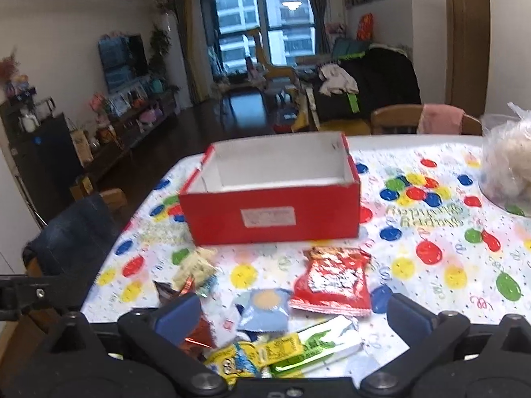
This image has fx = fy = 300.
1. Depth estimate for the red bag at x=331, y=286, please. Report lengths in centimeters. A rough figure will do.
37 cm.
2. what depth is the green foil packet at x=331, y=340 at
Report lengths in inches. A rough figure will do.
12 in.
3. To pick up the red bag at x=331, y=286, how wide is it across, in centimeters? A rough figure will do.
9 cm.
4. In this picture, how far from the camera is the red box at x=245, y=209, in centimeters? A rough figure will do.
44 cm.
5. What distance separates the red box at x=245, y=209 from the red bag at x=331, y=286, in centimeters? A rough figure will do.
17 cm.
